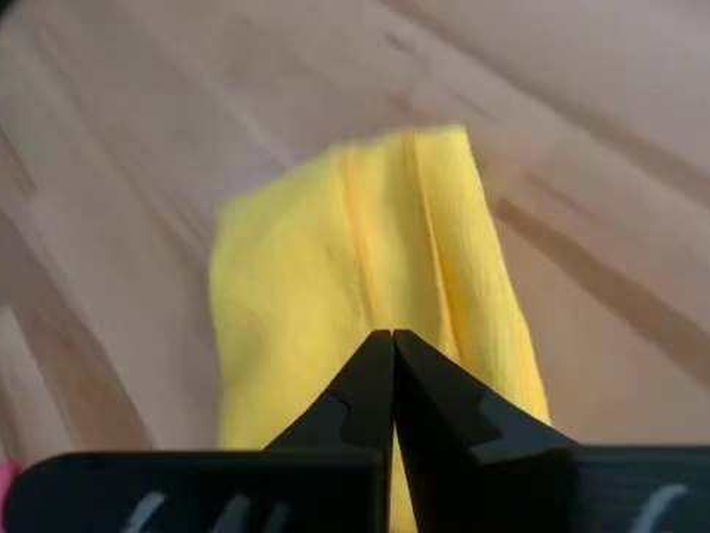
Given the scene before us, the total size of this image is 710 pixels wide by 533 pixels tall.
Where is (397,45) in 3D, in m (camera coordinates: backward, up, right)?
(-0.220, 0.101, 0.019)

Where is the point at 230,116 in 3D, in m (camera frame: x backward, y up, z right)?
(-0.251, 0.079, -0.066)

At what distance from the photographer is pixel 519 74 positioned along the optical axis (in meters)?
0.193

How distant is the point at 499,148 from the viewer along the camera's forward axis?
0.623 ft

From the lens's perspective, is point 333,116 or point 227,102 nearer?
point 333,116

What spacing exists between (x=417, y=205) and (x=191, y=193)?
0.409 feet

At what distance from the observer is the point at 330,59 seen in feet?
0.764

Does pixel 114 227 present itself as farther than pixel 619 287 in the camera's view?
Yes

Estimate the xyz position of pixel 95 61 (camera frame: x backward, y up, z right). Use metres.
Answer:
(-0.310, 0.134, -0.170)

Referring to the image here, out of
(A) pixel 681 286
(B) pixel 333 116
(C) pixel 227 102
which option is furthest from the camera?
(C) pixel 227 102

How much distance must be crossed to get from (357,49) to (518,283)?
0.135 metres

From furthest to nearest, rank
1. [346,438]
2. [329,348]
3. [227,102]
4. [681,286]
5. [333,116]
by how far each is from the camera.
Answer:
[227,102]
[333,116]
[329,348]
[681,286]
[346,438]

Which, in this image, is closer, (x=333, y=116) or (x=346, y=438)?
(x=346, y=438)

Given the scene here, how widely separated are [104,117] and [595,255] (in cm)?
28.3

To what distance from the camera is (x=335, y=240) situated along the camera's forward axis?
0.661 feet

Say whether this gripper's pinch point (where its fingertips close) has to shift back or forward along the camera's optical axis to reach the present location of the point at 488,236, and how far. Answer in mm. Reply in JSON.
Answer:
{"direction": "forward", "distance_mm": 70}

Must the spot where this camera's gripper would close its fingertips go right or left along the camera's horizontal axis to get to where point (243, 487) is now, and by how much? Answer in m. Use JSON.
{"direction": "left", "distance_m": 0.017}

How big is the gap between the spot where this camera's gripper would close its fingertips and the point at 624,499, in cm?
7.4

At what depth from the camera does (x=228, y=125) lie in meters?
0.250

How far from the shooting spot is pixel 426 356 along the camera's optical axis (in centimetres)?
8.9

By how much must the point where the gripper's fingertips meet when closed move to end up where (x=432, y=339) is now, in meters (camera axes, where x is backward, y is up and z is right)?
(-0.070, -0.008, 0.020)

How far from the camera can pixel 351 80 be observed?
0.740 feet

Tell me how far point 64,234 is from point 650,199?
29.9cm

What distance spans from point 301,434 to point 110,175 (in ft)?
0.876

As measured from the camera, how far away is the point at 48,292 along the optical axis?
0.905 feet

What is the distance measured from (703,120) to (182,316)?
227 mm

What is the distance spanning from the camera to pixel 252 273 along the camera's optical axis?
0.210 m
